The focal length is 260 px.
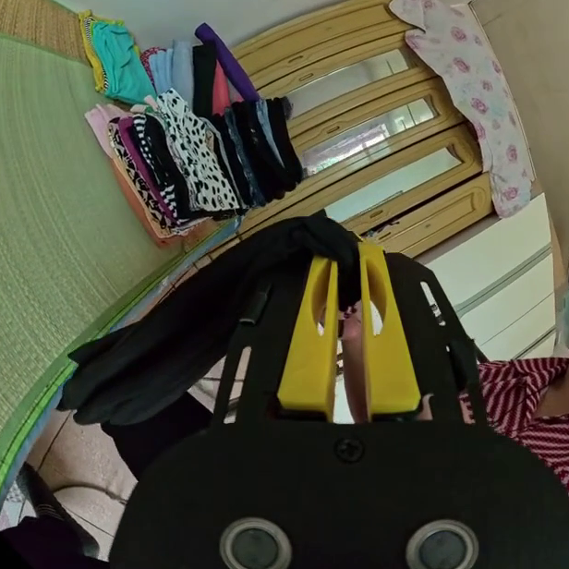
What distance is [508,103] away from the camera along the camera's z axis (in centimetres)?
144.9

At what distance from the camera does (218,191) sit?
120.7 centimetres

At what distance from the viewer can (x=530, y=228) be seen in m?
1.966

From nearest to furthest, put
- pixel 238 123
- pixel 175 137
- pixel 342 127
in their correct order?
pixel 175 137, pixel 238 123, pixel 342 127

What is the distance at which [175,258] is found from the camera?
1197mm

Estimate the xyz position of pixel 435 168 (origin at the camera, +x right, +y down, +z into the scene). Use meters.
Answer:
(1.446, -1.137, 2.058)

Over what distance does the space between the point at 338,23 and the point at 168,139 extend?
6.517 feet

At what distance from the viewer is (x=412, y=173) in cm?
214.8

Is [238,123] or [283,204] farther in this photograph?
[283,204]

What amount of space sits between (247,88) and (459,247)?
97.18 inches

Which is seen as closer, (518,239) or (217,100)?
(217,100)

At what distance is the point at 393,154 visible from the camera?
82.12 inches

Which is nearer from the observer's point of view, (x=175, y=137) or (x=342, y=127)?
(x=175, y=137)

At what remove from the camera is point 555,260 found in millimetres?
2118

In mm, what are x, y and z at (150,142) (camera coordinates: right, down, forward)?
(-567, -530, 883)

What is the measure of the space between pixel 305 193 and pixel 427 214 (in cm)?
123.2

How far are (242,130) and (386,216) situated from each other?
1522mm

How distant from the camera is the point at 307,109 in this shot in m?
2.027

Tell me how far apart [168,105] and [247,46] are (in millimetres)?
1531

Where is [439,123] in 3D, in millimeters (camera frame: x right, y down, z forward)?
(1391, -1520, 1810)

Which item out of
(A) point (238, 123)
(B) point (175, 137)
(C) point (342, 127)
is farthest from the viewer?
(C) point (342, 127)

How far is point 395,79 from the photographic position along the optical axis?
1.727m

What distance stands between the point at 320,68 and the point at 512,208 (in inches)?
95.25
